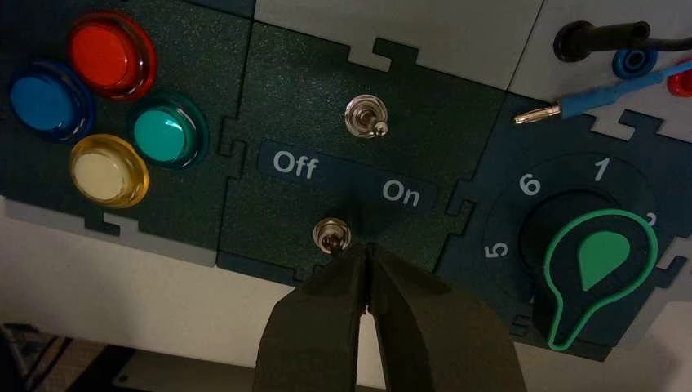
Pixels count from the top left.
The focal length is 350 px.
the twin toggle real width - 1.7 centimeters
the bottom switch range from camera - 15.3 centimeters
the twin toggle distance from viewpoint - 13.6 centimeters
